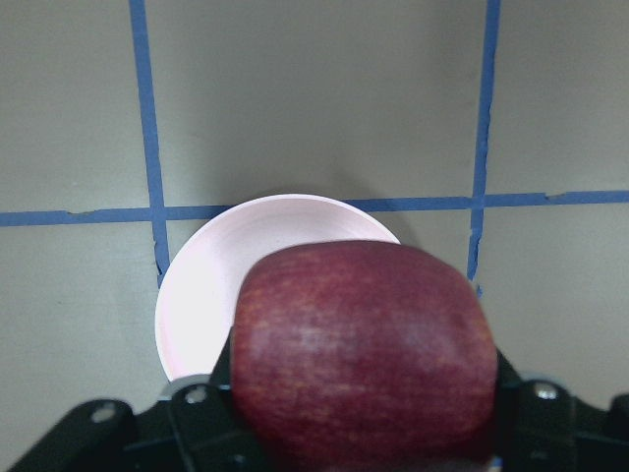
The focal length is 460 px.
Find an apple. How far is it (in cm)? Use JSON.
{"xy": [364, 349], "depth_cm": 10.7}
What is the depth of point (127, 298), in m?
0.348
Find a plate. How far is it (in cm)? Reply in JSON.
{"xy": [198, 297], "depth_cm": 34.2}
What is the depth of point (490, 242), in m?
0.365
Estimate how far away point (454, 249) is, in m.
0.363
